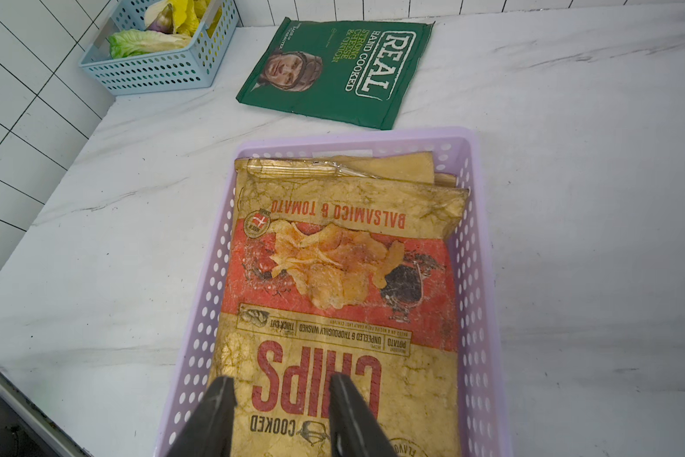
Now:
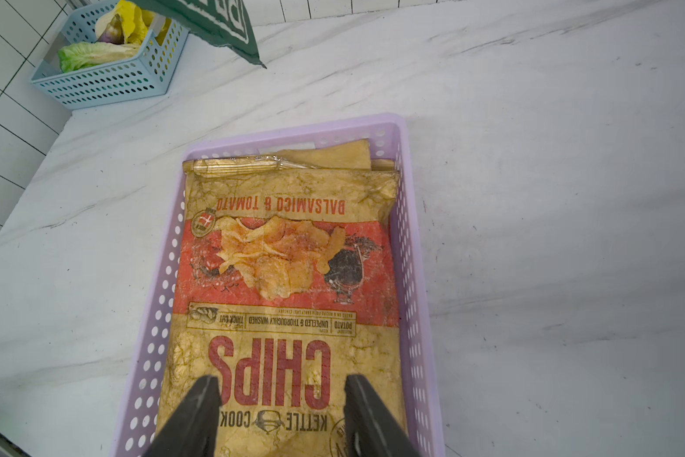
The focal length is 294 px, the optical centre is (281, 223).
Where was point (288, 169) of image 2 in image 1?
[348, 177]
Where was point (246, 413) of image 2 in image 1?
[291, 421]
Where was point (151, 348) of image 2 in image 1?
[196, 344]
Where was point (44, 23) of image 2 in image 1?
[96, 8]
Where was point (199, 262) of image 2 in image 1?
[251, 263]
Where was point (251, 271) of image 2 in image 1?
[303, 277]
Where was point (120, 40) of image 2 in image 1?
[170, 30]
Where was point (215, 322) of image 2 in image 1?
[266, 326]
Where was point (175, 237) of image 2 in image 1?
[224, 234]
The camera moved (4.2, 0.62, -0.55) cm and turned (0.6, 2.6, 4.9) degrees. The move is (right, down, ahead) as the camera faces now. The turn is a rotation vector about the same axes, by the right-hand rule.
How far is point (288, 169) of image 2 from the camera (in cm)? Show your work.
In image 1: (348, 177)
Lens distortion: small
Corrected for the turn = (348, 177) rotated by (-0.6, -2.6, -4.9) degrees = (330, 176)
Shift in x = 330 - 288 = 42 px
Pixels from centre = 330 - 281 = 49 px
Depth = (focal length * move right - pixels from centre * move ahead) / shift = (294 * 4.2 - 49 * (-0.55)) / 42 = (1234.8 - (-26.95)) / 42 = 1261.75 / 42 = 30.0 cm
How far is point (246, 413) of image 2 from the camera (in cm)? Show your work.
In image 1: (291, 421)
Lens distortion: small, but non-square pixels can throw off triangulation
Depth ~ 25.5 cm
